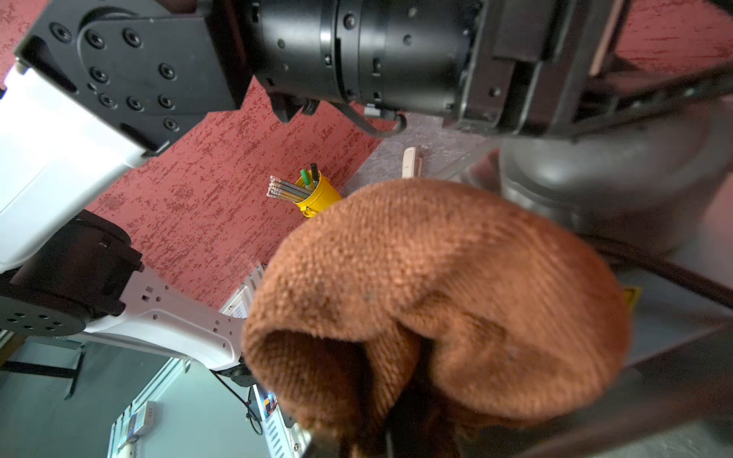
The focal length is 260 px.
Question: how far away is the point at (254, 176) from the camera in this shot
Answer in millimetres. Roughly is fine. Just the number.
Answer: 650

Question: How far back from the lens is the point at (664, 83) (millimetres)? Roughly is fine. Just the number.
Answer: 80

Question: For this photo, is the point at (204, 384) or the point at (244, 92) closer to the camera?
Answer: point at (244, 92)

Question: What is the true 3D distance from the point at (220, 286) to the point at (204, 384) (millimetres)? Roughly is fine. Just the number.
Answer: 223

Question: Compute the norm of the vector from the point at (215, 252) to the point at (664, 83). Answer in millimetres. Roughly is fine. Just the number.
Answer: 767

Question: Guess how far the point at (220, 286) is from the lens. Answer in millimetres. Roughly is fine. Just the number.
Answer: 717

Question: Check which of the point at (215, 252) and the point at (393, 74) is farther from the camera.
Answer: point at (215, 252)

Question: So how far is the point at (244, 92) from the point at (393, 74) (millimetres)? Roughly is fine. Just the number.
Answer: 74

